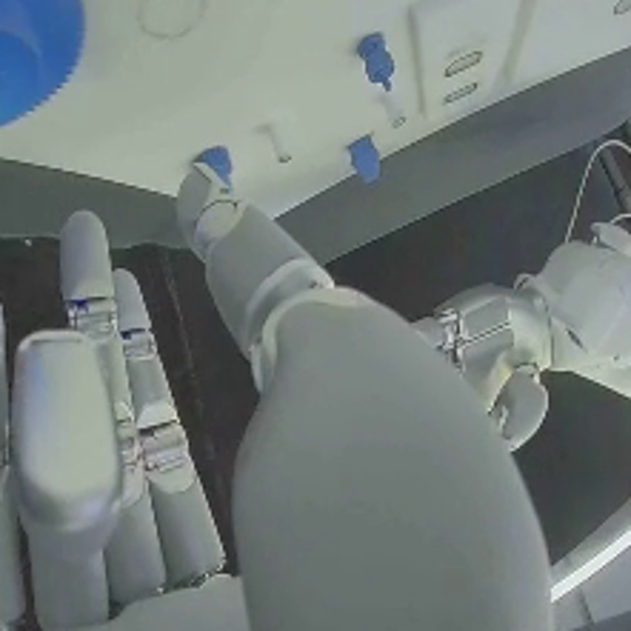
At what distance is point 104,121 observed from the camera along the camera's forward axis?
14.4 centimetres

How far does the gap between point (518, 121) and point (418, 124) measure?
0.16 meters

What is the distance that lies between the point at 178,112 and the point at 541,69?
0.26 m

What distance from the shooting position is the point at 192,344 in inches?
36.69

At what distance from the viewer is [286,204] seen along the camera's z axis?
36.8 cm

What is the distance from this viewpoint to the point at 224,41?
0.449 feet

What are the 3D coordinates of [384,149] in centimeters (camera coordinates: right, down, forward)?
(6.2, -11.4, 32.7)

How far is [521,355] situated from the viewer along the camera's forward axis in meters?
0.31

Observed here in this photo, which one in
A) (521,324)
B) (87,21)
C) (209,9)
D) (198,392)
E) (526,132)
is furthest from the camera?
(198,392)

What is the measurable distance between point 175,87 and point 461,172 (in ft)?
1.49

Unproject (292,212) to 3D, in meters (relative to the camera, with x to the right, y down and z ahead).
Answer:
(-0.022, -0.086, 0.398)

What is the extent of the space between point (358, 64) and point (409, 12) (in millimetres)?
37

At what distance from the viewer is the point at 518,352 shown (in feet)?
1.00

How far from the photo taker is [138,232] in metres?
0.28

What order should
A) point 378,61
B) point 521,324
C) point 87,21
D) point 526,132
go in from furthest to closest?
point 526,132
point 521,324
point 378,61
point 87,21

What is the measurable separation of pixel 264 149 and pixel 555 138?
0.47m

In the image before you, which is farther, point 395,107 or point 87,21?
point 395,107

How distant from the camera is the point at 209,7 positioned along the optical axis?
0.12 metres

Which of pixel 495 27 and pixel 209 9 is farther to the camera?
pixel 495 27

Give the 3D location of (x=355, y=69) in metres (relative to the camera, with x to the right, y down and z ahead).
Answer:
(0.025, -0.105, 0.196)

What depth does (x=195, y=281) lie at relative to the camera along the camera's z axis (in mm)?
943

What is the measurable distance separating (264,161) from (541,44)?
193mm

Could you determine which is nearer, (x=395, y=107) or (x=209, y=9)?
(x=209, y=9)
